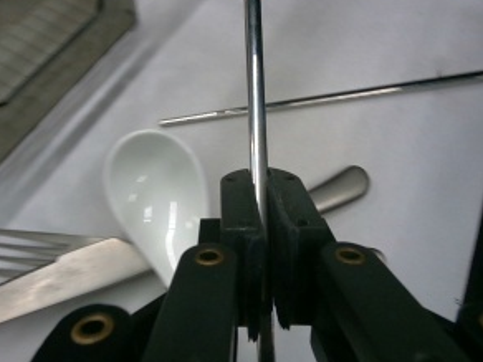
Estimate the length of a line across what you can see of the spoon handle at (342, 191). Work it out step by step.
Actual span: about 1.6 cm
Edge pixels: (334, 176), (348, 202)
Span in the image = sqrt((348 - 334)^2 + (202 - 176)^2) = 30 px
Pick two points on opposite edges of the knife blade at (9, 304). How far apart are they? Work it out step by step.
Actual span: about 1.5 cm
Edge pixels: (2, 284), (14, 318)
Span in the image = sqrt((14 - 2)^2 + (318 - 284)^2) = 36 px
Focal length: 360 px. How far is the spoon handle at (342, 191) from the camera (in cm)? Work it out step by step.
Depth = focal length * actual span / span in the image = 360 * 1.6 / 30 = 19.2 cm
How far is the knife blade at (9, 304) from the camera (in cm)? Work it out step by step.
Depth = focal length * actual span / span in the image = 360 * 1.5 / 36 = 15.0 cm
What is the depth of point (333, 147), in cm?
21.3
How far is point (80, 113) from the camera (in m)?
0.207
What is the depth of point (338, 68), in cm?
24.0
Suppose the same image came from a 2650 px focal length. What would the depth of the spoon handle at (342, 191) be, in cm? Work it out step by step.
Depth = focal length * actual span / span in the image = 2650 * 1.6 / 30 = 141.3 cm
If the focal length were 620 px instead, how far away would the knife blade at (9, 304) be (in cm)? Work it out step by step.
Depth = focal length * actual span / span in the image = 620 * 1.5 / 36 = 25.8 cm
